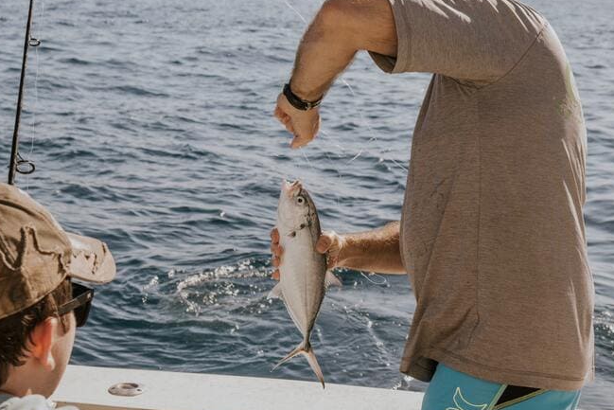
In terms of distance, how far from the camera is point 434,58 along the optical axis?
2.37 meters

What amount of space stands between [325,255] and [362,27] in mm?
1061

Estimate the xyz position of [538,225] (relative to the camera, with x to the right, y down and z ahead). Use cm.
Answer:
(62, 6, 251)

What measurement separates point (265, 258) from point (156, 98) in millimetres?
9784

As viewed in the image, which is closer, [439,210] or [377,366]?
[439,210]

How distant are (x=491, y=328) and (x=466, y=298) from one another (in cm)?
10

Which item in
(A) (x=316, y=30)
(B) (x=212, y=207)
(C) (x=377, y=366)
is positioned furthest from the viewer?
(B) (x=212, y=207)

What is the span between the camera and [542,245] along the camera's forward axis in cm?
252

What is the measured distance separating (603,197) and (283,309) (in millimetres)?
5858

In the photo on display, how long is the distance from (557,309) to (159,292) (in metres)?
5.66

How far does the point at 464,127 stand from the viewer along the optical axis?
2.55 m

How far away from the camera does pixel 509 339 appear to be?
256cm

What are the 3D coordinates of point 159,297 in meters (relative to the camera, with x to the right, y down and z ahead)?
(-1.23, 0.77, 7.75)

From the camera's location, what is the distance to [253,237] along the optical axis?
951 centimetres

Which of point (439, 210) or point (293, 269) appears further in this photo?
point (293, 269)

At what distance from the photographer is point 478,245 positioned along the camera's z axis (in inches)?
101

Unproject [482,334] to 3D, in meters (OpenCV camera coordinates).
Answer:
(0.48, 0.36, 2.57)

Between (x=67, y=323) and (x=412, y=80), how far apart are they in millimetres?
21489

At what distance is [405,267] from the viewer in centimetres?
316

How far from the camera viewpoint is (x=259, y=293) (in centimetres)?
790

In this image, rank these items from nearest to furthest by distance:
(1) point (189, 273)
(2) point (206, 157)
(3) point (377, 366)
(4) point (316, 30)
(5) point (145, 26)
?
(4) point (316, 30)
(3) point (377, 366)
(1) point (189, 273)
(2) point (206, 157)
(5) point (145, 26)

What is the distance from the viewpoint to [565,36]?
123 ft

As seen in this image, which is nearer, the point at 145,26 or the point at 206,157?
the point at 206,157
